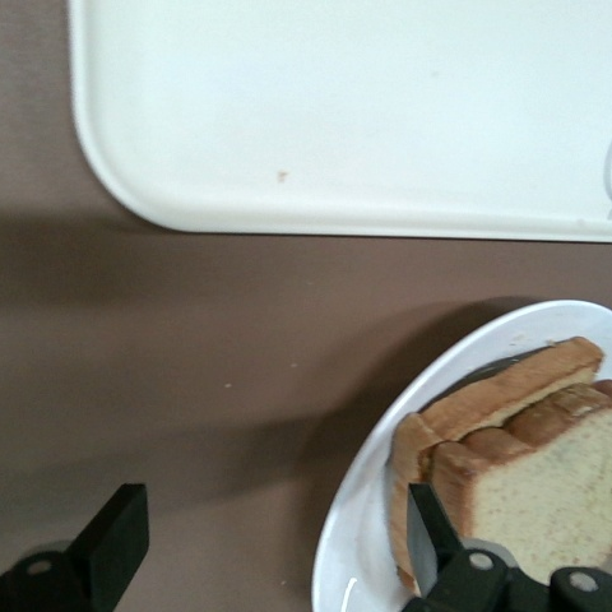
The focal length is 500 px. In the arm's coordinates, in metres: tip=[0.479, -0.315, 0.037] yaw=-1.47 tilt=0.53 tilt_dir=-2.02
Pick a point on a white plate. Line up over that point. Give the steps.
White plate: at (353, 570)
Where the gripper would land: (234, 431)
Offset right in the picture: about 0.050 m
Offset up in the picture: about -0.089 m
Picture right, in the arm's axes = (cos(yaw), sin(yaw)) = (cos(-1.47), sin(-1.47)) = (0.101, -0.995)
Picture up, in the arm's axes = (-sin(yaw), cos(yaw)) = (0.995, 0.101)
Move = offset right * picture right + offset up * picture up = 0.050 * (0.101, -0.995) + (-0.089) * (0.995, 0.101) = (-0.084, -0.059) m
Goal = tip + move = (0.479, -0.315) + (-0.084, -0.059) = (0.395, -0.374) m
Distance to move = sqrt((-0.084)^2 + (-0.059)^2) = 0.103 m
Lined up before moving (within 0.02 m)? 0.103 >= 0.02, so no
